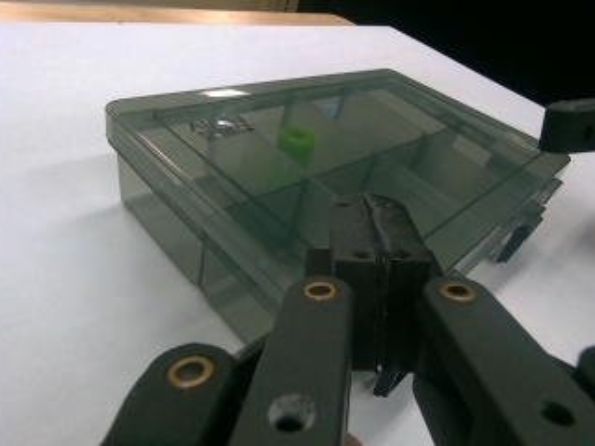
distance camera point column 370, row 378
I need it in centimeters. Roughly is fine. Reply in plain English. About 14 centimetres.
I want to know how far point column 19, row 346 is from the camera. I need it in centimeters. Roughly is fine. Reply in plain English. That's 13 centimetres.
Range to point column 60, row 324? I need it in centimeters. Roughly is fine. Reply in plain English. That's 14 centimetres.
How far away does the box seen at column 328, row 140 sit from the point where this was shot? I need it in centimeters. Roughly is fine. Reply in plain English. Depth: 20 centimetres.
Along the viewing direction, how far away is point column 391, row 64? I need it in centimeters. Roughly is fine. Reply in plain English. Somewhere near 45 centimetres.
So how far away from us is point column 140, row 231 in this picture? I need it in centimeters. Roughly is fine. Reply in plain English. 18 centimetres from the camera.
distance from camera to point column 157, row 264? I need it in centimeters. Roughly is fine. Reply in plain English. Approximately 16 centimetres.
